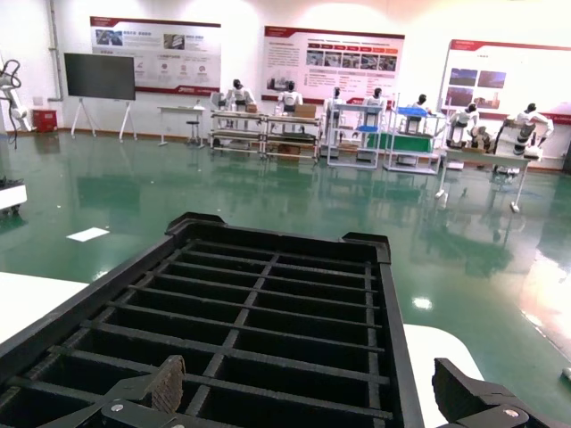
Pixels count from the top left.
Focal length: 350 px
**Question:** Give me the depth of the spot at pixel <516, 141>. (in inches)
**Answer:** Around 190.1 in.

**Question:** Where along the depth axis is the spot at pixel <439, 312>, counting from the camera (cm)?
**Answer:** Approximately 201.9 cm.

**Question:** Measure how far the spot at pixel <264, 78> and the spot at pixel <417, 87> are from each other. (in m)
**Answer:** It comes to 2.925 m.

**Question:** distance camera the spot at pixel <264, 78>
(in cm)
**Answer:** Depth: 684.3 cm.

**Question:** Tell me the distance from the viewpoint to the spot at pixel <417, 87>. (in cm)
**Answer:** Around 649.9 cm.

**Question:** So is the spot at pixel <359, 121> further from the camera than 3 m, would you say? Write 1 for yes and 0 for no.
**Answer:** 1

